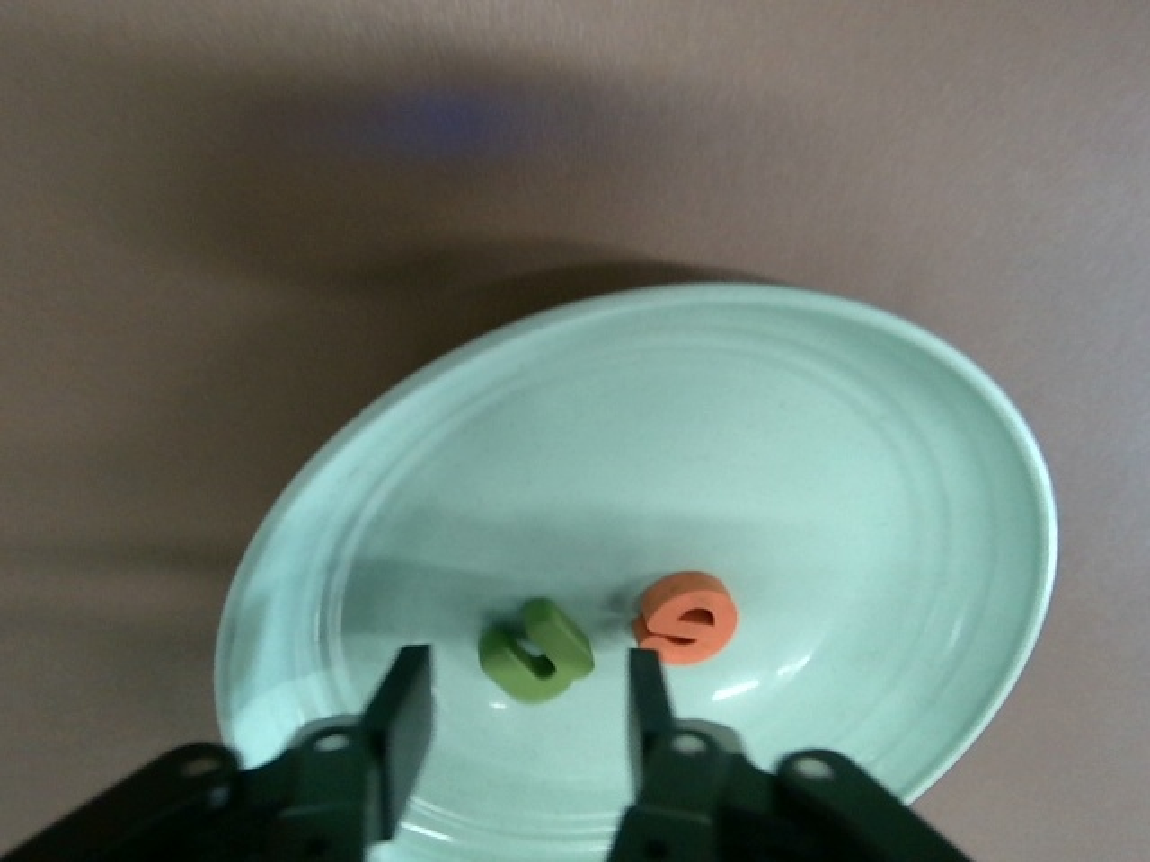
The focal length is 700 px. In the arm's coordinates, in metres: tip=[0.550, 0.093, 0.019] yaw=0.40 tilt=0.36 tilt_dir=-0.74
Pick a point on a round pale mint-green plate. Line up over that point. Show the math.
Round pale mint-green plate: pixel (784, 440)
Going straight down, the gripper lands at: (528, 648)
Gap right in the image ≈ 0.063 m
Gap up in the image ≈ 0.052 m
Image right, in the arm's axes = (cos(yaw), sin(yaw)) = (cos(0.40), sin(0.40)) = (0.921, 0.389)
Image up, in the arm's axes = (-sin(yaw), cos(yaw)) = (-0.389, 0.921)
Move = gap right × image right + gap up × image up = 0.063 × (0.921, 0.389) + 0.052 × (-0.389, 0.921) = (0.038, 0.072) m
Goal = tip + move = (0.550, 0.093) + (0.038, 0.072) = (0.588, 0.165) m
Distance to move = √(0.038² + 0.072²) = 0.081 m
Lined up before the move (within 0.02 m)? 0.081 ≥ 0.02, so no
